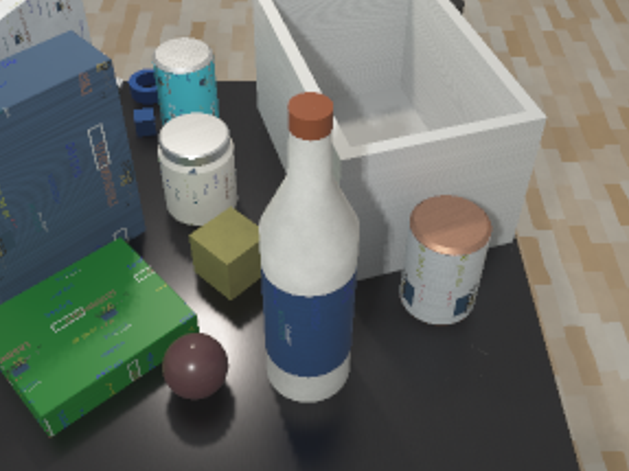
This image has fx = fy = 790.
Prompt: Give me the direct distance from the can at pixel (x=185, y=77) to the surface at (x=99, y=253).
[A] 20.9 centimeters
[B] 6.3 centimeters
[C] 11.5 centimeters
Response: A

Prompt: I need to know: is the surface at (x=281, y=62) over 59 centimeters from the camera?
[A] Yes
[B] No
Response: A

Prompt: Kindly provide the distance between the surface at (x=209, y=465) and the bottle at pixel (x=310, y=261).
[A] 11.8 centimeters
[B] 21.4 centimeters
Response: B

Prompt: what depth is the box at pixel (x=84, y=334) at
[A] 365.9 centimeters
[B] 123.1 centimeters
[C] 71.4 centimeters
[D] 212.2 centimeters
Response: C

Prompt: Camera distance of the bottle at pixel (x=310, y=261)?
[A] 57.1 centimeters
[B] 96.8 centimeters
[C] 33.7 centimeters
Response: A

